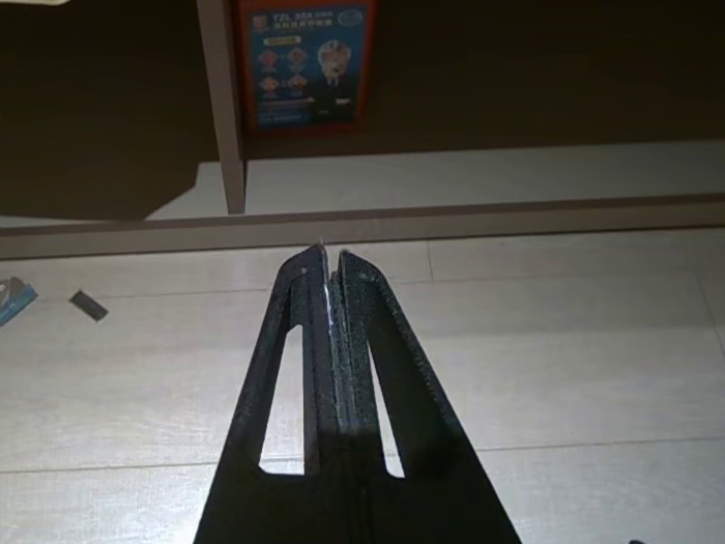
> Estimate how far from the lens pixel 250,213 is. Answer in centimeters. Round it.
74
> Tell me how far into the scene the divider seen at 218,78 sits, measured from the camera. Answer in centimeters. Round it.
56
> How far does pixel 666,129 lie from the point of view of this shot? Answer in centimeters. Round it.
84
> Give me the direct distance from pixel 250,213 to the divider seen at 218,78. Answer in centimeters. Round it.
21
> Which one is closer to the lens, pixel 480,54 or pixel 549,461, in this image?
pixel 549,461
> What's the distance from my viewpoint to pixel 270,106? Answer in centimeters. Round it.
74
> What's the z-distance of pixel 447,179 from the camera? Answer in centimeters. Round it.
78
